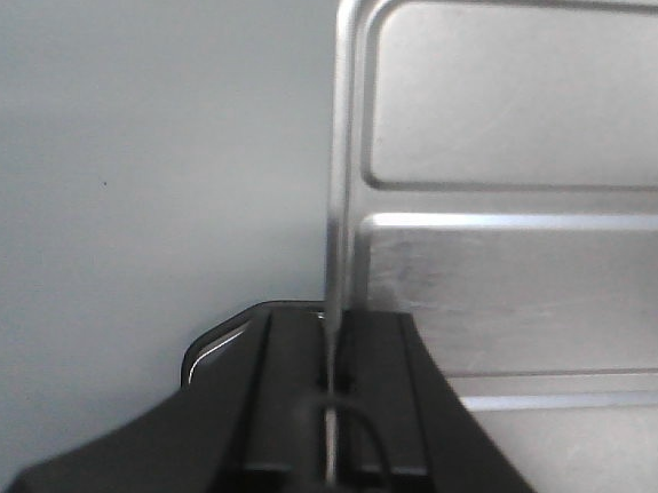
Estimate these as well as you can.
**What's the straight distance from the tray at [520, 118] over to pixel [174, 120]? [cm] No need to be exact.**
Around 87 centimeters.

**Please report the distance between the lens and pixel [387, 292]. [cm] No need to be exact.**
Around 13 centimeters.

**depth of pixel [116, 221] relative to pixel [391, 378], how much more
[cm] No need to be exact.**
Around 80 centimeters.

**What's the depth of the tray at [520, 118] in this frame? [cm] No need to be exact.**
Around 12 centimeters.

**How far apart, point to point, are pixel [433, 191] and pixel [391, 378]? [cm] No need to be exact.**
Around 5 centimeters.

**Compute the depth of pixel [491, 121] in camera coordinates. [cm] No need to be exact.**
Around 12 centimeters.

